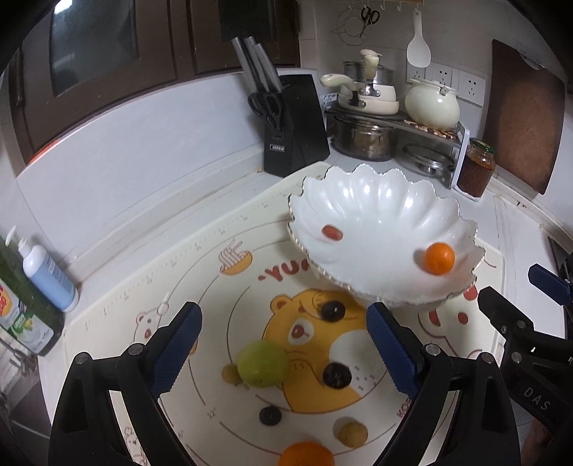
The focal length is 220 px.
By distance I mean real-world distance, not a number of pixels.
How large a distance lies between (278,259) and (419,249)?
0.723 ft

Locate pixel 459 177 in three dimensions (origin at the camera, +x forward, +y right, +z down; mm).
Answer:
(430, 468, -175)

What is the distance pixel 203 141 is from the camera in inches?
15.93

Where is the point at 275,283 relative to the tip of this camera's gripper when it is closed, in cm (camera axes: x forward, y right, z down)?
(15.4, -1.0, 1.8)

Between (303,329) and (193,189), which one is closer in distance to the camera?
(303,329)

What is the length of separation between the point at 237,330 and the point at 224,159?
377 millimetres

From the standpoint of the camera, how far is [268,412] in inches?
6.29

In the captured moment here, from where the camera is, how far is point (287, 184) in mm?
460

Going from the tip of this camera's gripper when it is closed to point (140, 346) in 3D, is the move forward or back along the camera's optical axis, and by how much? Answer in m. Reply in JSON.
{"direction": "back", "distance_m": 0.063}

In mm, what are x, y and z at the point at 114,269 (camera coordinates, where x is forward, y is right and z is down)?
(317, -313, 47)

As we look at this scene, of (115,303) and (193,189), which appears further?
(193,189)

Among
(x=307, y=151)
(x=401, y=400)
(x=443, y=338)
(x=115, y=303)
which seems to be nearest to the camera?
(x=401, y=400)

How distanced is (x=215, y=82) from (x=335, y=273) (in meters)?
0.425

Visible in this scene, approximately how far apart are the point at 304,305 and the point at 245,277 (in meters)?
0.090

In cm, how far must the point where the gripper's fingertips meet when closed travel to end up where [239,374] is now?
10.7

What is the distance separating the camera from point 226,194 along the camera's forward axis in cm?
45.8

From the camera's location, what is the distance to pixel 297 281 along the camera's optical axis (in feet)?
0.934

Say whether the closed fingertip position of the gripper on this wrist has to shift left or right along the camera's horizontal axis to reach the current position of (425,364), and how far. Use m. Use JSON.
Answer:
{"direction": "right", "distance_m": 0.053}

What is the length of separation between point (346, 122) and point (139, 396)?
63.9 cm

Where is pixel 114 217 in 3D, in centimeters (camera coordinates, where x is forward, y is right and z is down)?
(32.5, -32.3, -5.0)

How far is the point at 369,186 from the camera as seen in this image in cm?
36.8

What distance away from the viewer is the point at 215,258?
1.063 ft

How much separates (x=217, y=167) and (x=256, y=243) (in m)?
0.230

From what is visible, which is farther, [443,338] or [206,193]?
[206,193]

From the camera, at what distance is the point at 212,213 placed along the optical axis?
0.410 meters

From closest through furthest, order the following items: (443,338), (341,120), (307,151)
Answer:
(443,338) → (307,151) → (341,120)

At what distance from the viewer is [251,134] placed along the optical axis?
484 mm
